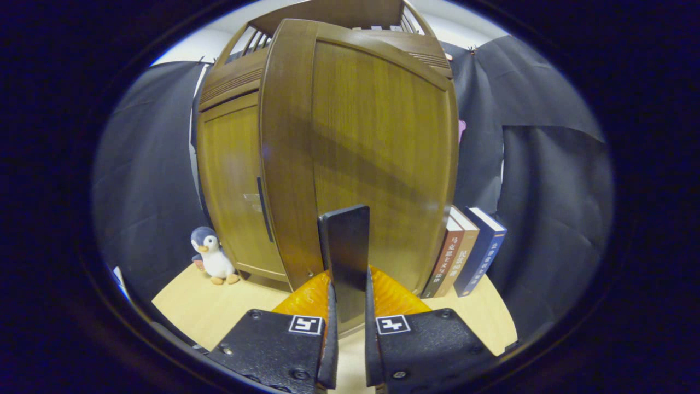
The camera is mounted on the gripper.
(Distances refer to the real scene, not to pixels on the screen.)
Input: What's the as-the-crow-flies distance from point (x=447, y=110) to point (x=298, y=175)? No need to be exact.
Output: 24 centimetres
Input: What's the length of the vector from point (x=267, y=298) to point (x=334, y=238)? No need to be exact.
Output: 52 centimetres
Input: For this image, determine the depth of point (x=447, y=110). No need to be exact.
Output: 20 centimetres
Input: Report the depth value at point (x=215, y=185). No need to be exact.
Output: 32 centimetres
Input: From the camera's point of view, is point (x=334, y=238) or point (x=298, y=175) farther away?
Output: point (x=298, y=175)
Input: Give me the range from the camera to point (x=457, y=256). No need to be exact.
Output: 33 centimetres
